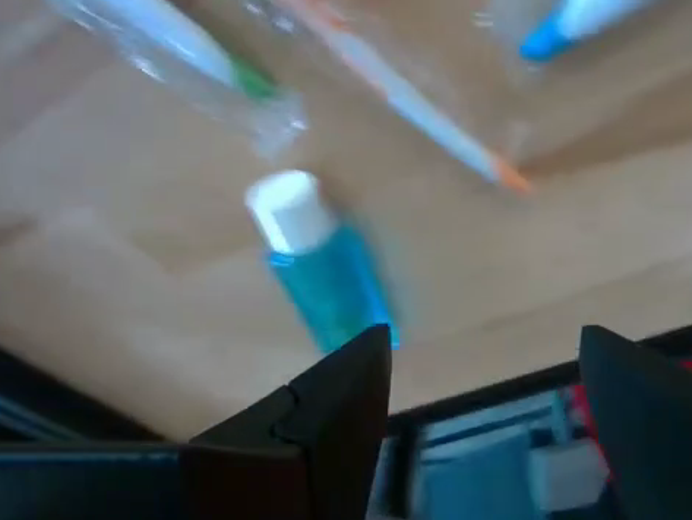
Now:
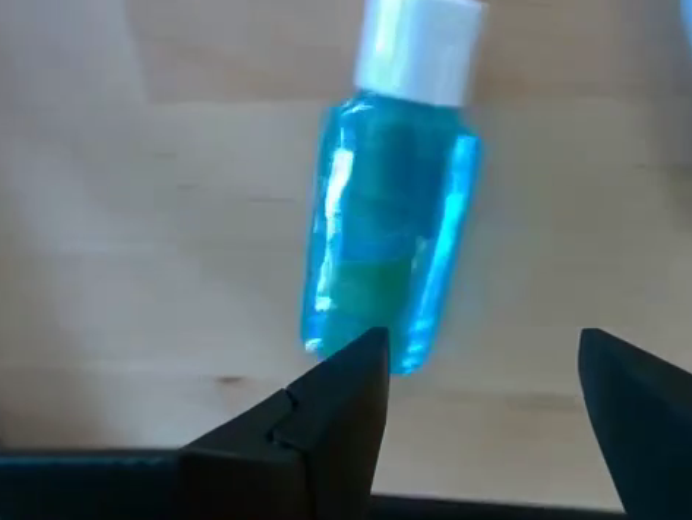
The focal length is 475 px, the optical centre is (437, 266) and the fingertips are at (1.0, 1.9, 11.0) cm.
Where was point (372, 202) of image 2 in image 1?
[314, 290]
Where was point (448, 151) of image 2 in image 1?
[341, 247]
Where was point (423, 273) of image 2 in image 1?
[364, 305]
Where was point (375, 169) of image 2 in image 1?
[305, 275]
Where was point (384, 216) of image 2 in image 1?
[324, 292]
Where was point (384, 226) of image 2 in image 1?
[327, 298]
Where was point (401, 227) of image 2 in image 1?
[337, 293]
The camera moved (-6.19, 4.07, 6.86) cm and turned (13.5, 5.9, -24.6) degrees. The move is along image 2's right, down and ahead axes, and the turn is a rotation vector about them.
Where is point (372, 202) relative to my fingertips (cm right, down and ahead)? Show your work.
Match in image 1: (314, 290)
Lens distortion: small
Without the rotation = (314, 290) rotated by (-13.5, -5.9, 24.6) degrees = (234, 336)
Parallax in x = 234 - 372 = -138 px
Pixels from centre = 234 - 437 = -203 px
Depth = (focal length * move right - pixels from centre * move ahead) / parallax = (475 * (-6.19) - (-203) * 6.86) / (-138) = (-2940.25 - (-1392.58)) / (-138) = -1547.67 / (-138) = 11.2 cm
Right of the camera = (x - centre x) * depth / focal length = (372 - 437) * 11.2 / 475 = -1.5 cm
Down from the camera = (y - centre y) * depth / focal length = (202 - 266) * 11.2 / 475 = -1.5 cm
Offset = (right, down, depth) - fingertips = (-1.5, -1.5, 11.2) - (1.0, 1.9, 11.0) = (-2.5, -3.4, 0.2) cm
Is that point where the fingertips would close? no
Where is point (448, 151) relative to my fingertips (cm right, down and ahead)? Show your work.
Match in image 1: (341, 247)
Lens distortion: small
Without the rotation = (341, 247) rotated by (-13.5, -5.9, 24.6) degrees = (282, 307)
Parallax in x = 282 - 448 = -166 px
Pixels from centre = 282 - 437 = -155 px
Depth = (focal length * move right - pixels from centre * move ahead) / parallax = (475 * (-6.19) - (-155) * 6.86) / (-166) = (-2940.25 - (-1063.3)) / (-166) = -1876.95 / (-166) = 11.3 cm
Right of the camera = (x - centre x) * depth / focal length = (448 - 437) * 11.3 / 475 = 0.3 cm
Down from the camera = (y - centre y) * depth / focal length = (151 - 266) * 11.3 / 475 = -2.7 cm
Offset = (right, down, depth) - fingertips = (0.3, -2.7, 11.3) - (1.0, 1.9, 11.0) = (-0.7, -4.6, 0.3) cm
Is that point where the fingertips would close? no
